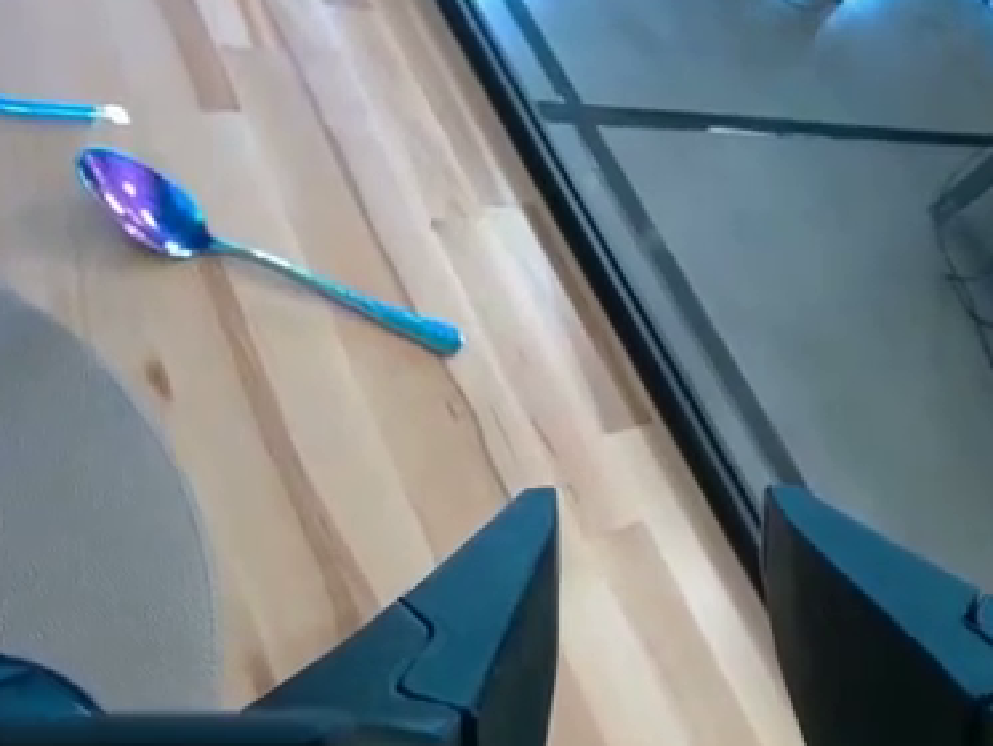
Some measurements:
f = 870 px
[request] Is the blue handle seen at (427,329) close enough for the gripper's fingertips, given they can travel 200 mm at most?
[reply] No
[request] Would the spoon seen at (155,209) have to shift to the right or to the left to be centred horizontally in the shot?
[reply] Right
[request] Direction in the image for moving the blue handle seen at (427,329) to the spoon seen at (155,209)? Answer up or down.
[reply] Up
